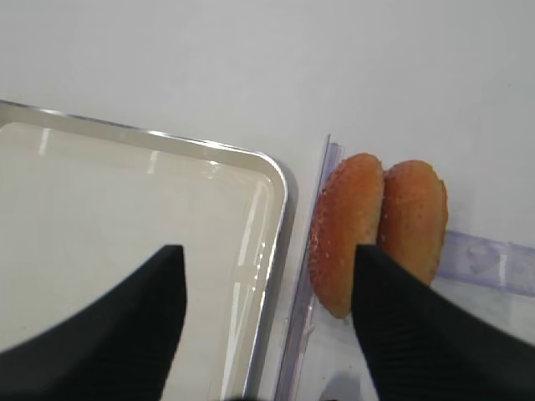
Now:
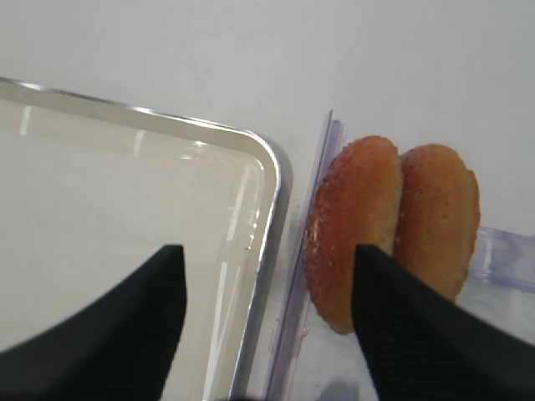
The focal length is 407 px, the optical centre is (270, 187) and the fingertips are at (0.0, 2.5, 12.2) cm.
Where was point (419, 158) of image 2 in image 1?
[400, 171]
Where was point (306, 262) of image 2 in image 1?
[309, 259]
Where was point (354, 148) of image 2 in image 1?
[346, 163]
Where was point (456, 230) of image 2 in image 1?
[429, 227]
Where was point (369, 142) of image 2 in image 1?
[358, 158]
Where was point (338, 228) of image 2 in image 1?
[333, 227]
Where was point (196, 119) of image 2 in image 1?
[209, 142]
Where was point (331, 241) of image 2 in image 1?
[328, 237]
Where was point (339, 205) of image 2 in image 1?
[334, 208]
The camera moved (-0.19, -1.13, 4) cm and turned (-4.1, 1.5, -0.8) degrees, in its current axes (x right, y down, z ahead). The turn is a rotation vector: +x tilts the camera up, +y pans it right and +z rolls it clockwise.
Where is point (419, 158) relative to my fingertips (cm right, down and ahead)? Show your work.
Match in image 1: (400, 171)
Lens distortion: small
Without the rotation = (400, 171) rotated by (4.1, -1.5, 0.8) degrees = (389, 144)
Shift in x = 389 - 419 = -30 px
Pixels from centre = 389 - 270 = 119 px
Depth = (focal length × move right - pixels from centre × move ahead) / shift = (407 × (-0.19) - 119 × 4) / (-30) = (-77.33 - 476) / (-30) = -553.33 / (-30) = 18.4 cm
Right of the camera = (x - centre x) × depth / focal length = (419 - 270) × 18.4 / 407 = 6.7 cm
Down from the camera = (y - centre y) × depth / focal length = (158 - 187) × 18.4 / 407 = -1.3 cm
From the fingertips = (right, down, depth) - fingertips = (6.7, -1.3, 18.4) - (0.0, 2.5, 12.2) = (6.7, -3.8, 6.2) cm
Between the fingers? no
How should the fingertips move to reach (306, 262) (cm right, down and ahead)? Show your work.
Match in image 1: (309, 259)
Lens distortion: small
Without the rotation = (309, 259) rotated by (4.1, -1.5, 0.8) degrees = (297, 230)
Shift in y = 230 - 262 = -32 px
Pixels from centre = 230 - 187 = 43 px
Depth = (focal length × move down - pixels from centre × move ahead) / shift = (407 × (-1.13) - 43 × 4) / (-32) = (-459.91 - 172) / (-32) = -631.91 / (-32) = 19.7 cm
Right of the camera = (x - centre x) × depth / focal length = (306 - 270) × 19.7 / 407 = 1.7 cm
Down from the camera = (y - centre y) × depth / focal length = (262 - 187) × 19.7 / 407 = 3.6 cm
From the fingertips = (right, down, depth) - fingertips = (1.7, 3.6, 19.7) - (0.0, 2.5, 12.2) = (1.7, 1.1, 7.5) cm
Between the fingers? no
